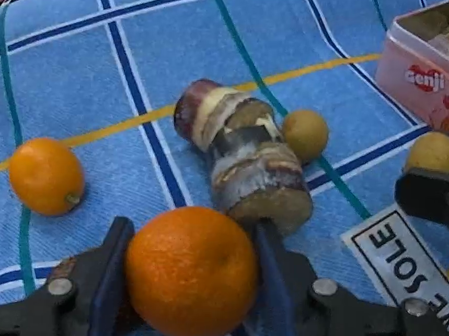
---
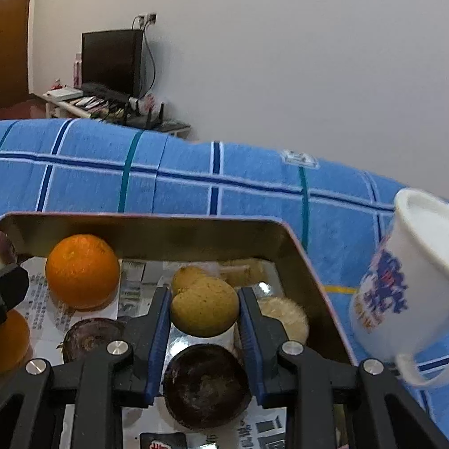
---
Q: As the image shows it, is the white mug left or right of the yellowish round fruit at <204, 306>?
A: Right
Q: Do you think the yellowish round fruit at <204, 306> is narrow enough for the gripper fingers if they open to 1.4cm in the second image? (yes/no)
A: No
